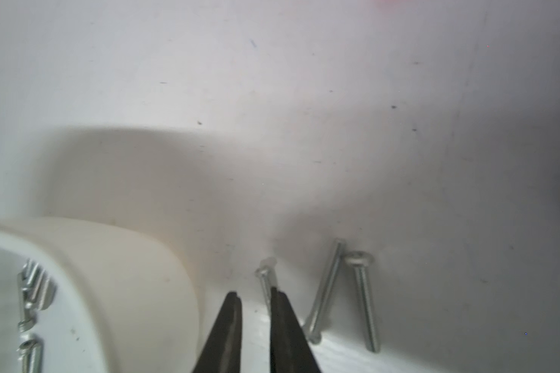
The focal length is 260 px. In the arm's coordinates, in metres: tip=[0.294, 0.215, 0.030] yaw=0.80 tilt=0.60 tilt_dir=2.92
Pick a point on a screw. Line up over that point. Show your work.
Screw: pixel (358, 259)
Spot straight below the gripper: (268, 279)
Error right in the picture: about 0.039 m
Error up in the picture: about 0.014 m
Picture right, in the arm's axes = (cos(yaw), sin(yaw)) = (cos(0.80), sin(0.80)) = (0.697, 0.717)
Picture up, in the arm's axes = (-sin(yaw), cos(yaw)) = (-0.717, 0.697)
Move = error right * picture right + error up * picture up = 0.039 * (0.697, 0.717) + 0.014 * (-0.717, 0.697) = (0.017, 0.038) m
Goal = tip + move = (0.294, 0.215) + (0.017, 0.038) = (0.311, 0.253) m
Distance to move = sqrt(0.017^2 + 0.038^2) = 0.042 m
Lined up before moving (within 0.02 m)? 0.042 >= 0.02, so no
